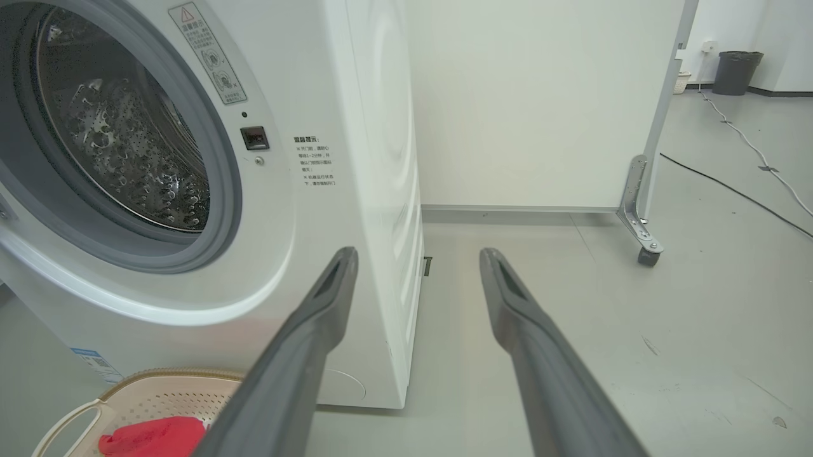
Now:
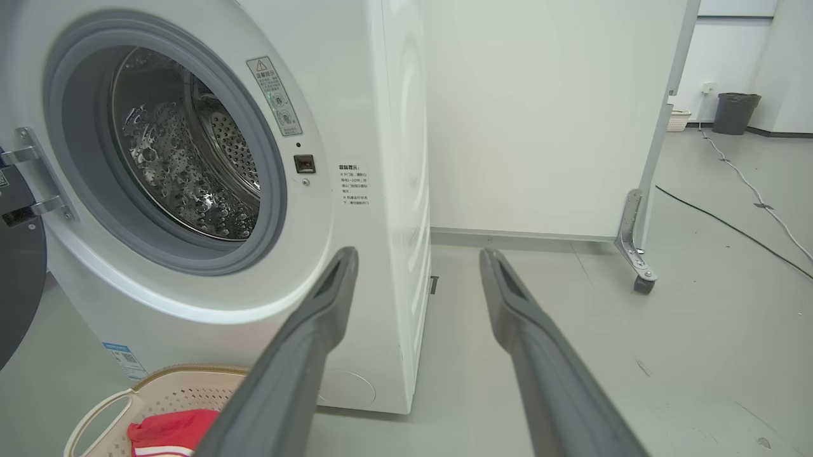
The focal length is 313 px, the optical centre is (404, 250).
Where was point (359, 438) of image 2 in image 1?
[351, 436]
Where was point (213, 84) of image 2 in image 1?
[133, 45]
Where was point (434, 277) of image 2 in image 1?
[427, 257]
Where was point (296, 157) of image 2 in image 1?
[243, 130]
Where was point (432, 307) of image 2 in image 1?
[425, 291]
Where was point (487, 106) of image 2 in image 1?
[477, 68]
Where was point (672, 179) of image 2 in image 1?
[673, 143]
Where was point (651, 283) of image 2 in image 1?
[657, 255]
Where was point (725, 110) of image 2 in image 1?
[726, 69]
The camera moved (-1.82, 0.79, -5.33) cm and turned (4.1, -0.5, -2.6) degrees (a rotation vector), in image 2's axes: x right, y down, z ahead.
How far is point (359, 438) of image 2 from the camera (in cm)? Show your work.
Match in image 1: (351, 436)
Lens distortion: small
Corrected for the turn = (351, 436) rotated by (-4.1, 0.5, 2.6) degrees = (342, 465)
Parallax in y = 465 - 438 = 27 px
Pixels from centre = 465 - 250 = 215 px
Depth = (focal length × move down - pixels from centre × move ahead) / parallax = (313 × 0.79 - 215 × (-5.33)) / 27 = (247.27 - (-1145.95)) / 27 = 1393.22 / 27 = 51.6 cm
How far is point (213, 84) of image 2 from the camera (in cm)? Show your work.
Match in image 1: (133, 45)
Lens distortion: too large to triangulate
Depth ≈ 30.7 cm
